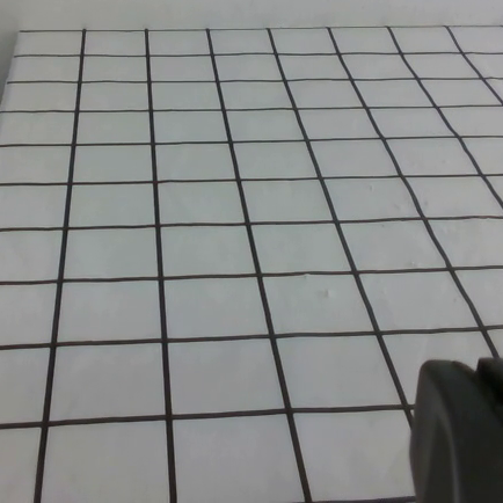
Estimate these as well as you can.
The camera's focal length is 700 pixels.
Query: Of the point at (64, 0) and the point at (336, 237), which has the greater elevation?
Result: point at (64, 0)
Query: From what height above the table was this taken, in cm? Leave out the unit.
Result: 24
